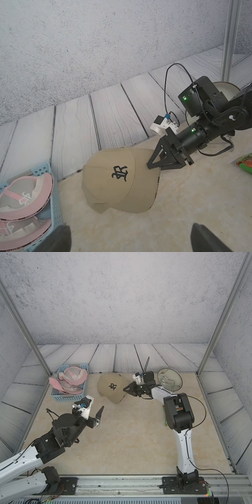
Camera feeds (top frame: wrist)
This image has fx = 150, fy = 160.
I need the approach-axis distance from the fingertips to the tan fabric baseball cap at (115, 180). approx. 25.1 centimetres
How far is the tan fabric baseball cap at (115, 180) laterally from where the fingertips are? left 2.8 centimetres
